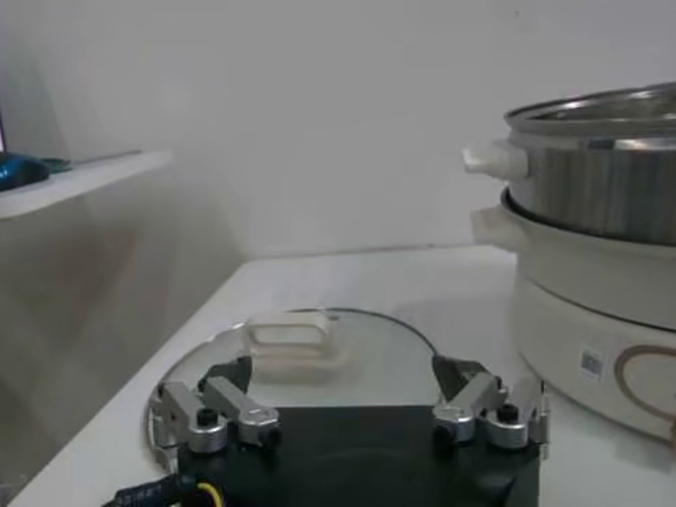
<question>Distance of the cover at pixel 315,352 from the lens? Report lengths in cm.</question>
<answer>42.4 cm</answer>
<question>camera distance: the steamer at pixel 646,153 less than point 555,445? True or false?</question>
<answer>true</answer>
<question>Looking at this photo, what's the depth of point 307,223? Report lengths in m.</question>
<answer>0.761 m</answer>
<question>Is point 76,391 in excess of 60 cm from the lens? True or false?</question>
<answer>true</answer>
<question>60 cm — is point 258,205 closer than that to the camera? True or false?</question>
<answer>false</answer>
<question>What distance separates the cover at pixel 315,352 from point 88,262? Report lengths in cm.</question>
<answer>62.5 cm</answer>
